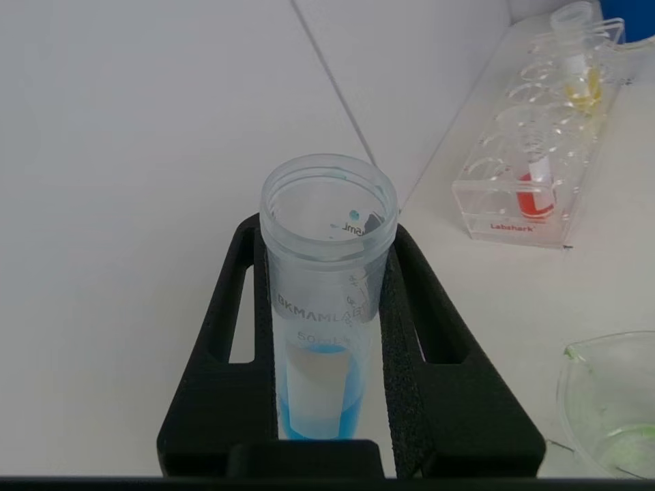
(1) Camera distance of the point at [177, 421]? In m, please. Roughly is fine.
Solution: 0.07 m
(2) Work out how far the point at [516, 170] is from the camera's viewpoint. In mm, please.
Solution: 386 mm
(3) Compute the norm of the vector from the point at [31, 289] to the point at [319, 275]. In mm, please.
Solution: 223 mm
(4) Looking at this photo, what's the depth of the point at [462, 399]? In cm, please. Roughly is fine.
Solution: 7 cm
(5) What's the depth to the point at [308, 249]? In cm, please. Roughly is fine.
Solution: 10 cm
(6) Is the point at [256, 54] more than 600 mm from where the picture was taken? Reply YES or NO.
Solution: NO
